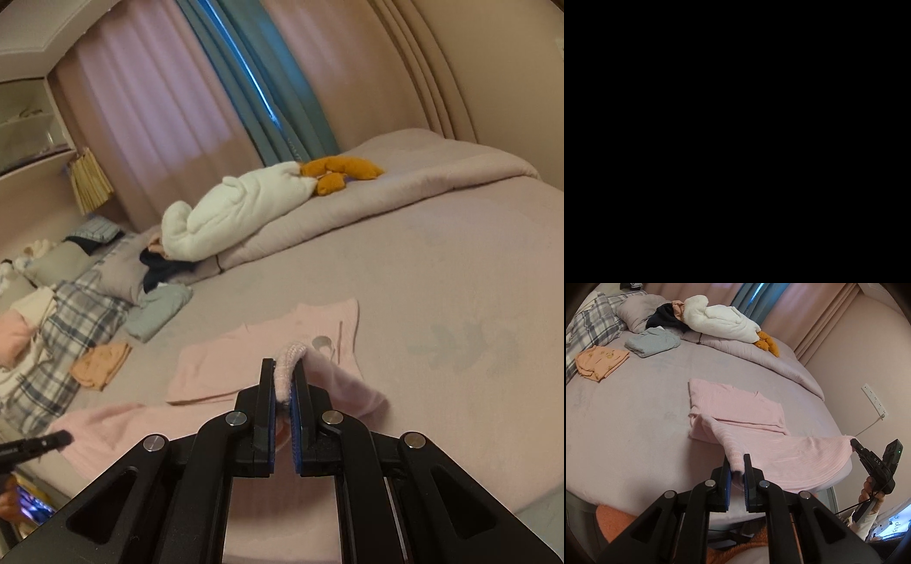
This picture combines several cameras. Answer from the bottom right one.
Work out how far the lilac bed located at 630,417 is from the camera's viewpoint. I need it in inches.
9.5 in

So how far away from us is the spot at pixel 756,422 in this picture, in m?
0.422 m

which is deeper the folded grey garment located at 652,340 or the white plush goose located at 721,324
The white plush goose

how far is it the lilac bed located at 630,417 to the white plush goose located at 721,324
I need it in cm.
59.6 cm

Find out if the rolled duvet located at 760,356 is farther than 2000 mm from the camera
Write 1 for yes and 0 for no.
0

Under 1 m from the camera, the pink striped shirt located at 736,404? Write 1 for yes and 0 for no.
1

